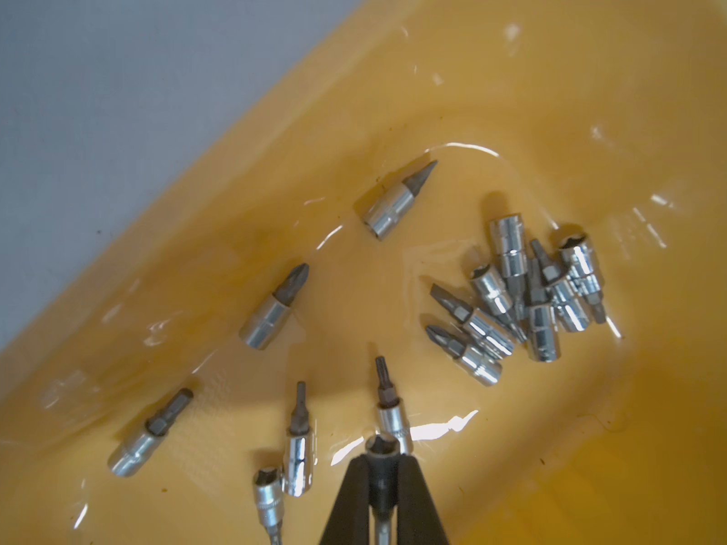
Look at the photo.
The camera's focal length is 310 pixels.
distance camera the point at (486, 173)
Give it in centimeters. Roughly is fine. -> Approximately 12cm.
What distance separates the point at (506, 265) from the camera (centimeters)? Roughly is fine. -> Approximately 12cm.
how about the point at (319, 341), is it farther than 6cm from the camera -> Yes.
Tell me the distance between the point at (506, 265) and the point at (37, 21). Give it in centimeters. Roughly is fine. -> Approximately 18cm.
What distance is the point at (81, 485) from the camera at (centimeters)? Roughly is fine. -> Approximately 11cm.
